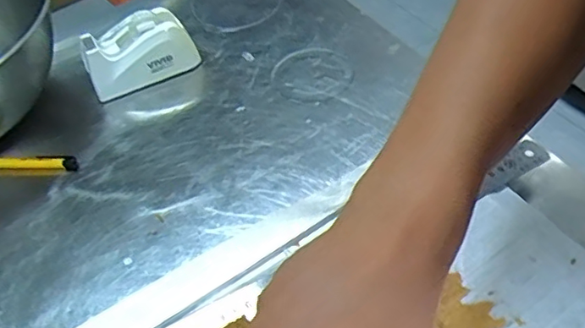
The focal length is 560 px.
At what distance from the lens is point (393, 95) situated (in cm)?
55.4

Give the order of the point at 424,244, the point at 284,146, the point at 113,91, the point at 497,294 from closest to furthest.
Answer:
the point at 424,244 → the point at 497,294 → the point at 284,146 → the point at 113,91

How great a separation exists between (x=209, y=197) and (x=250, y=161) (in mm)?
52

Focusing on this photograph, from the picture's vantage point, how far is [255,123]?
55.0 centimetres

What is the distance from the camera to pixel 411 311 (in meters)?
0.251

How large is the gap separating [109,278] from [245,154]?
163mm

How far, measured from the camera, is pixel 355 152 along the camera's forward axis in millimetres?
513

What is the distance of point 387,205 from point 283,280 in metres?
0.064

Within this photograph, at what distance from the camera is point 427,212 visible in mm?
258

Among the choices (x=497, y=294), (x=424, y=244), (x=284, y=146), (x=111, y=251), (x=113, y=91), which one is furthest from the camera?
(x=113, y=91)

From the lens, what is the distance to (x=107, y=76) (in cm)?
58.0

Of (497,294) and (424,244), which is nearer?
(424,244)

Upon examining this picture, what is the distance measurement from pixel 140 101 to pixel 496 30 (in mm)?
403

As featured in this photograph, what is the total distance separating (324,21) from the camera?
0.663 meters

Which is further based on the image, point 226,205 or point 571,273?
point 226,205

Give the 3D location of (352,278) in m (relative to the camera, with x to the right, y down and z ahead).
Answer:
(0.028, 0.053, 0.259)

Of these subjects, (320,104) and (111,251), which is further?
(320,104)

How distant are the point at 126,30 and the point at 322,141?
23.8 cm

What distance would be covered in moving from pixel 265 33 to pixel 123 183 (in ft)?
0.824

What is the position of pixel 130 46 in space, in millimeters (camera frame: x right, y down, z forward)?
(-168, -123, 584)

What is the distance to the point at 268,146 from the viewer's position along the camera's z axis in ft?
1.732

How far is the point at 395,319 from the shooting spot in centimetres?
25.1

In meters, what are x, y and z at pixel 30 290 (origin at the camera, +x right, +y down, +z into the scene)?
(-0.211, 0.102, 0.450)
